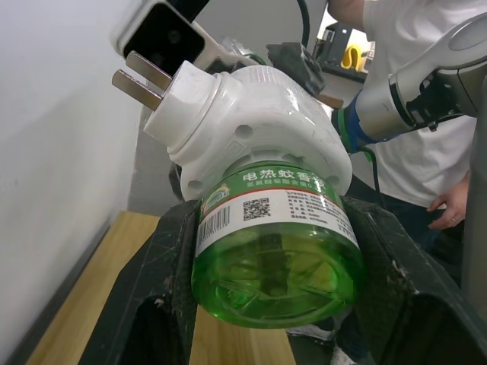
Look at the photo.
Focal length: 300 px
Question: how wide the green liquid bottle @ <279, 264> is?
Answer: 4.0 cm

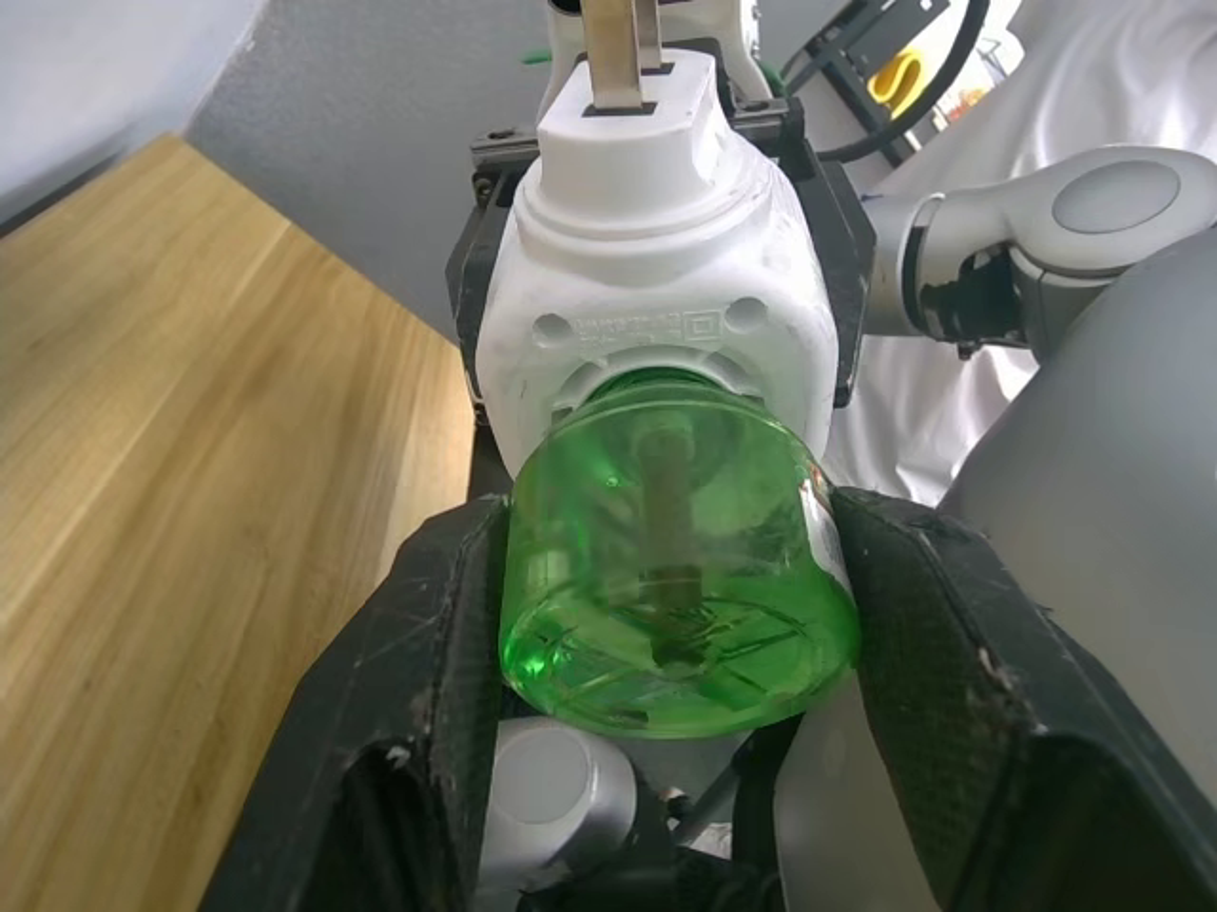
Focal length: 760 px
Question: how wide the green bottle @ <677, 603> is?
Answer: 3.8 cm

